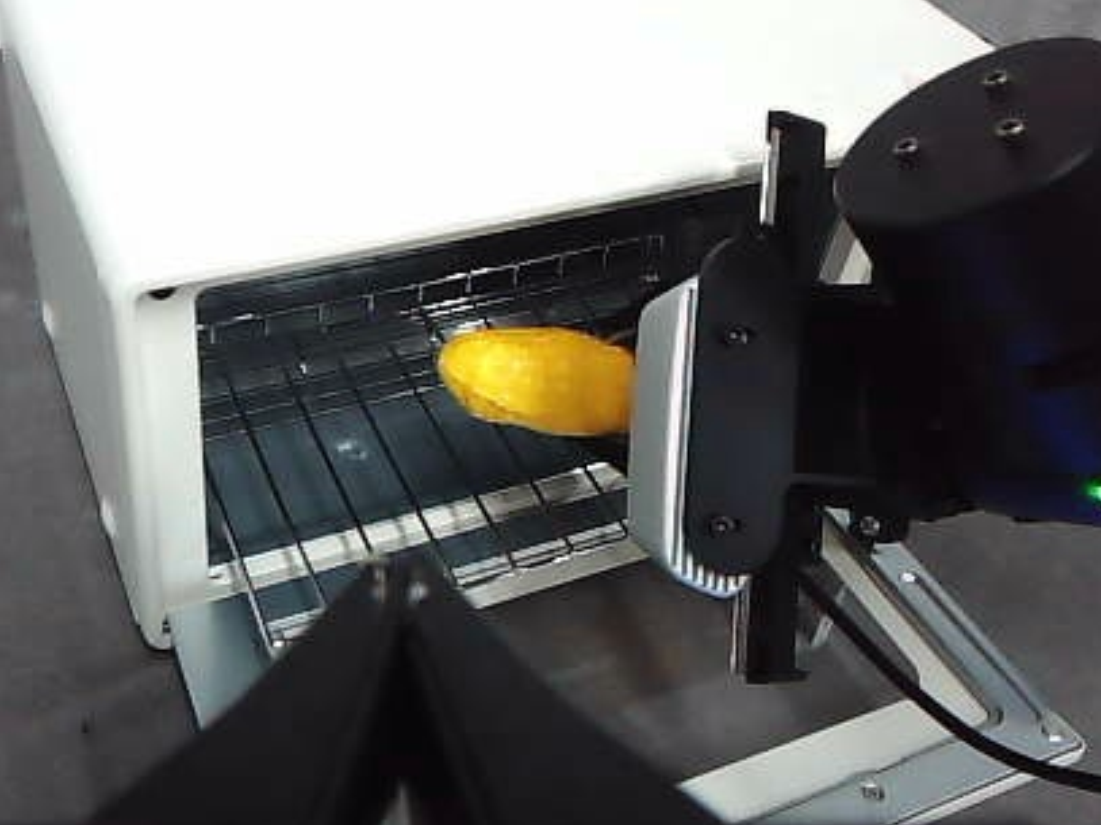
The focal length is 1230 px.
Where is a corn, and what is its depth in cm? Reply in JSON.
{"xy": [539, 380], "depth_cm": 33.1}
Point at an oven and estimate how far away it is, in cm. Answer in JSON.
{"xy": [407, 74], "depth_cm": 42.8}
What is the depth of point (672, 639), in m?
0.50
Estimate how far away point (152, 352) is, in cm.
35.1
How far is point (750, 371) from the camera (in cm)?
27.1
